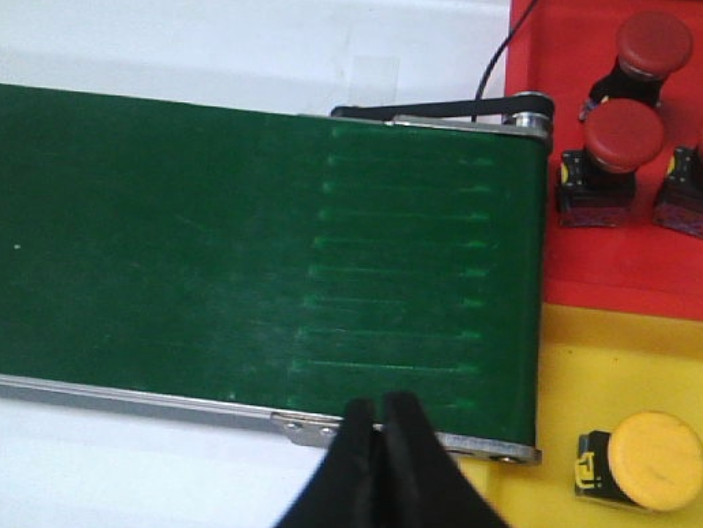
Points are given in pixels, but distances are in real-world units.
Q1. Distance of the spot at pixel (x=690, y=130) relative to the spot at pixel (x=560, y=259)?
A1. 12.0cm

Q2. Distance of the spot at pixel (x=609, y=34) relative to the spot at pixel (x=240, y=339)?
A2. 31.5cm

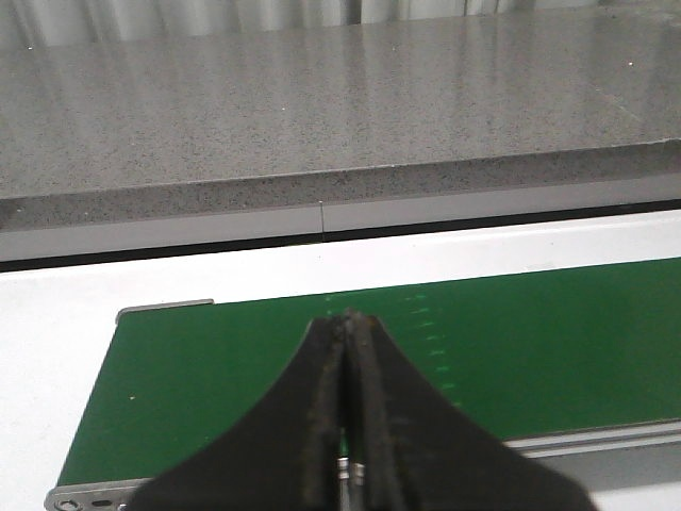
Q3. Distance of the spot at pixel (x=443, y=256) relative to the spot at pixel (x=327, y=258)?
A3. 13.1cm

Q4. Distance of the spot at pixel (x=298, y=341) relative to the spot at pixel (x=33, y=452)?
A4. 22.6cm

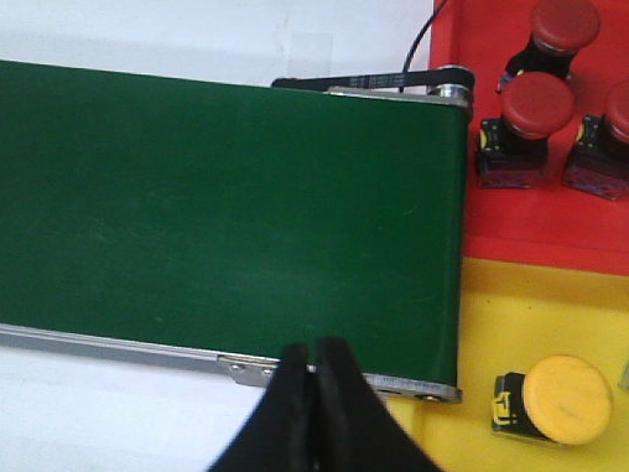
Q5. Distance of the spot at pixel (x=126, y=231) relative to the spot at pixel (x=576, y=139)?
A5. 25.9cm

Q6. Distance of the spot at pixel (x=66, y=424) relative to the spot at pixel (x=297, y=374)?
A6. 29.0cm

